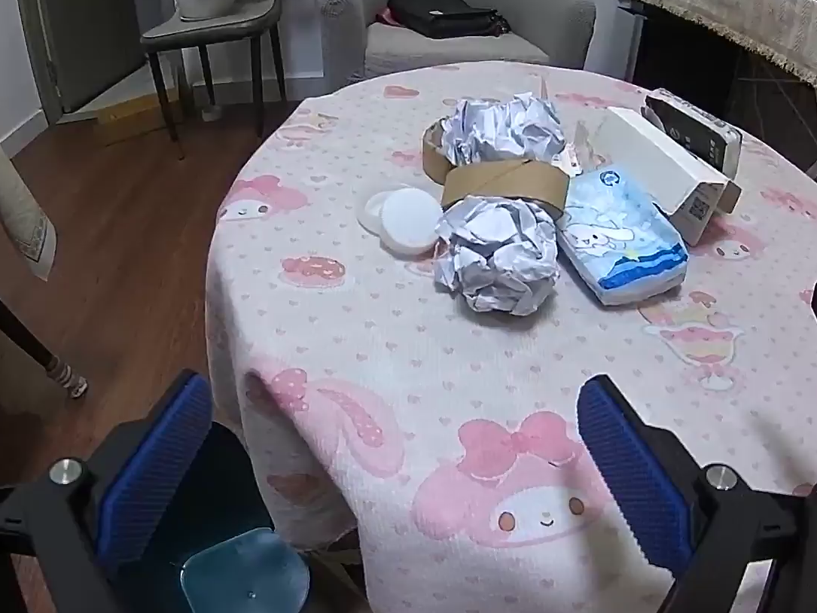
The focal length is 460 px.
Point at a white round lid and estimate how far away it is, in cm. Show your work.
Pixel: (406, 218)
Opposite edges: (401, 253), (416, 188)
Size in the image = √((416 - 401)² + (253 - 188)²) = 67 px
True size ≈ 3.2 cm
Depth = focal length × true size / size in the image = 460 × 3.2 / 67 = 22.0 cm
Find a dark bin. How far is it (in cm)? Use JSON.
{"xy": [236, 583], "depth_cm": 47.2}
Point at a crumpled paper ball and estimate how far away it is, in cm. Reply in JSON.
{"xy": [496, 259], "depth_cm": 16.6}
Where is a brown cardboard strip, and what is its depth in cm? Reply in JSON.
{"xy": [507, 184], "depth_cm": 20.4}
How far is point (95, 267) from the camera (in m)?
0.987
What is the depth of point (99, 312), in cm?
87.0
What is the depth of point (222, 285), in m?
0.206
